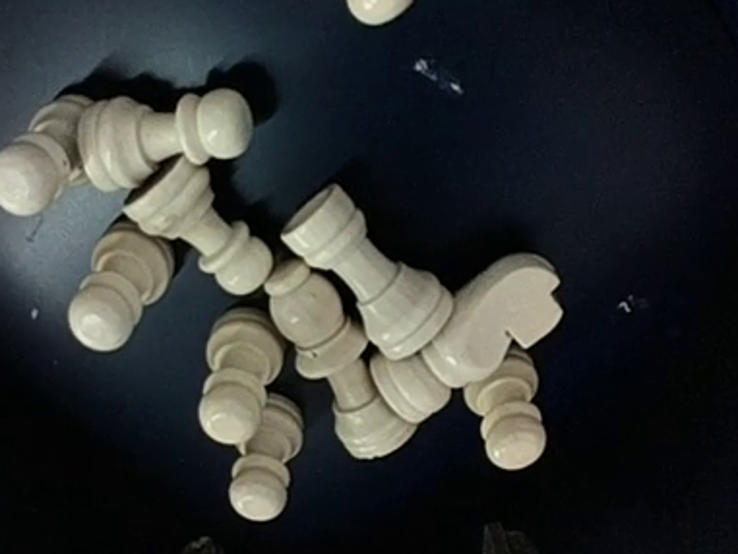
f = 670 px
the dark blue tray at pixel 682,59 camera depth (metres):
0.109
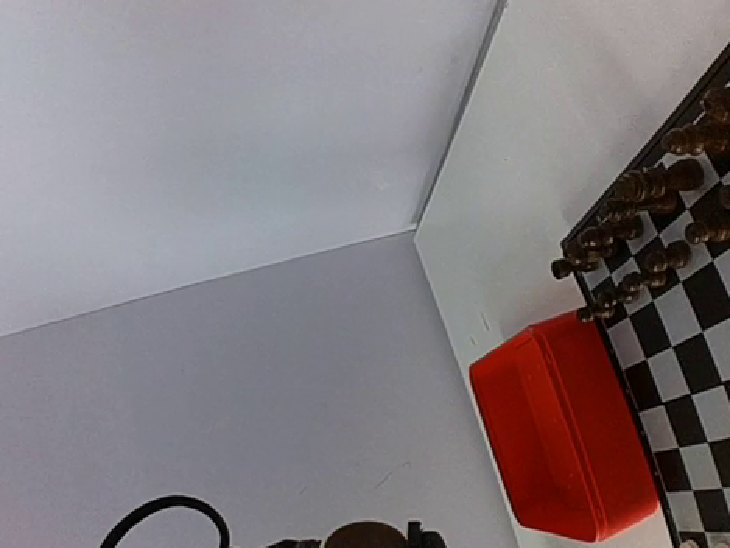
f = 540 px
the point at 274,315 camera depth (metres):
0.804
